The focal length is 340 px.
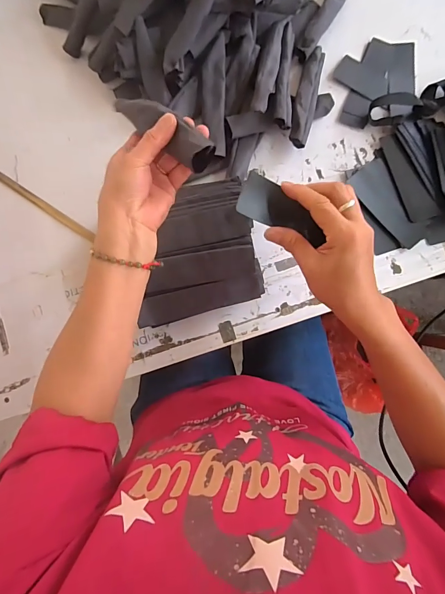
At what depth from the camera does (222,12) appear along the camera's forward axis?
52.6cm

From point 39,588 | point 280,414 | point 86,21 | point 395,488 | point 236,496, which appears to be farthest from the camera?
point 86,21

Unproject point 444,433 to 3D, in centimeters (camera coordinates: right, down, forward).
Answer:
(22.8, 14.0, 35.2)

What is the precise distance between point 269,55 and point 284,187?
0.344 meters

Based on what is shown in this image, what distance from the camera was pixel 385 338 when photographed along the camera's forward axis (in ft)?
1.103

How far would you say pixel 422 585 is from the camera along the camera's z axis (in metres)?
0.230

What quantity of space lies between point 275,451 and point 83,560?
17.1cm

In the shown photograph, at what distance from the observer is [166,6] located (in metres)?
0.502

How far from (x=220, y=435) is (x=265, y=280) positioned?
11.25 inches

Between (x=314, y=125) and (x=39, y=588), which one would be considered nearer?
(x=39, y=588)

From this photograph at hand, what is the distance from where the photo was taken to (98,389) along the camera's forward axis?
1.173 feet

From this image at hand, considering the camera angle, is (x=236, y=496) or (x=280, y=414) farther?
(x=280, y=414)

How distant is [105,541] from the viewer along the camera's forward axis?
0.229 meters

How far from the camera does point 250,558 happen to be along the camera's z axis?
8.87 inches

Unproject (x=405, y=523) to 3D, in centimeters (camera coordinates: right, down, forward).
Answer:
(14.9, 18.4, 27.8)

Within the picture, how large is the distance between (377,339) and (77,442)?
0.298m

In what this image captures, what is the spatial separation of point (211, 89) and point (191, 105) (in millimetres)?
40

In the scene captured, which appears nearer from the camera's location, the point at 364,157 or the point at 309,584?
the point at 309,584

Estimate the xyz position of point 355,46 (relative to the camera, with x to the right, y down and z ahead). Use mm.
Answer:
(234, -439, 603)

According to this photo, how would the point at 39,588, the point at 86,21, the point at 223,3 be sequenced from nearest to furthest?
the point at 39,588
the point at 223,3
the point at 86,21

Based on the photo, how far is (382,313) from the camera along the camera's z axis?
33.2 cm

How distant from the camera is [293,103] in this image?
55.9cm

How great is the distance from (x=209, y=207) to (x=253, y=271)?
0.110 metres
